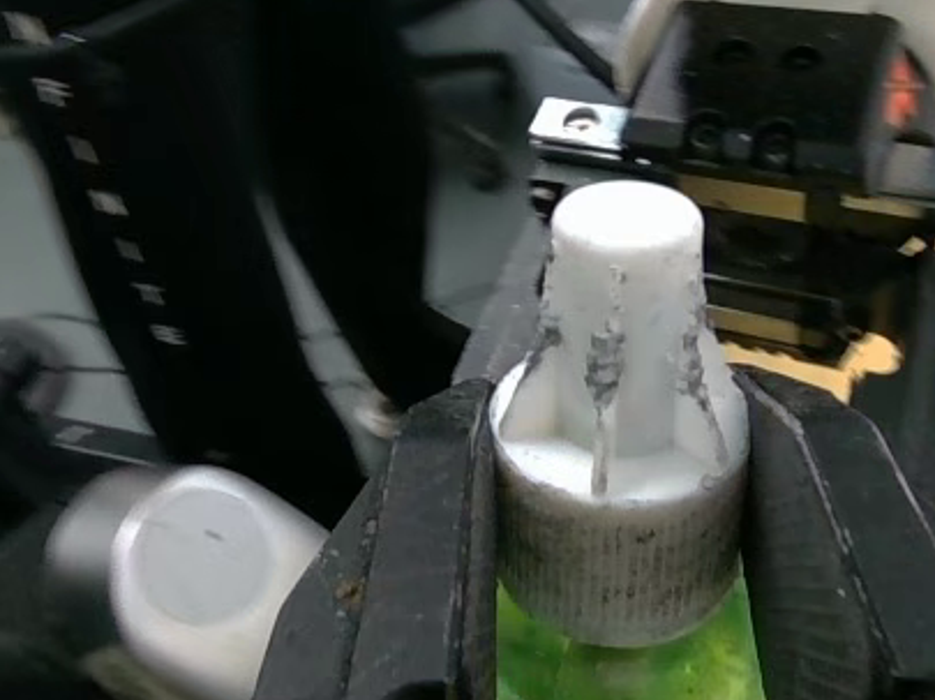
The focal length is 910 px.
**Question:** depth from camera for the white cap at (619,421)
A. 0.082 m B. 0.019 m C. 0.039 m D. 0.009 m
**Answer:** A

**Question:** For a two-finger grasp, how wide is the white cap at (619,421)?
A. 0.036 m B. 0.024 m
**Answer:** B

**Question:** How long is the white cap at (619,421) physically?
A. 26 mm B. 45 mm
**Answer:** B

